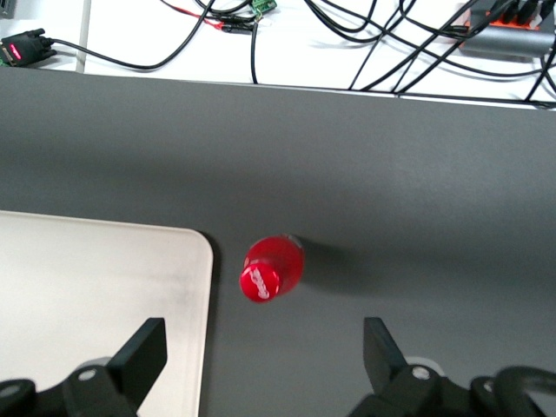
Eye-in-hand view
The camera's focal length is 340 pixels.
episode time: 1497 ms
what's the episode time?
1497 ms
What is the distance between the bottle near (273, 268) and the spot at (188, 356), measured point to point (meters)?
0.251m
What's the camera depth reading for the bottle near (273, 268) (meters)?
0.223m
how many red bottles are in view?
just one
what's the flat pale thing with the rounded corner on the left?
It looks like a pale beige tray.
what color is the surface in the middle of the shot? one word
Gray
